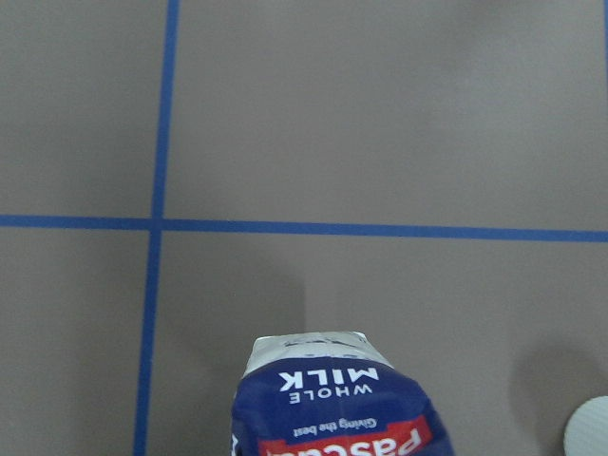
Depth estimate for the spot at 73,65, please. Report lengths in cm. Depth: 37.3 centimetres.
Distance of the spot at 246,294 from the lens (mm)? Roughly 366 millimetres from the viewpoint.
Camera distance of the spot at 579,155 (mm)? Maybe 393 millimetres.
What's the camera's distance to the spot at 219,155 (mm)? Close to 374 millimetres.
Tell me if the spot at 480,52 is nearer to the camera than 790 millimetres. yep
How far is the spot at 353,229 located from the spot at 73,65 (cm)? 27.5 centimetres
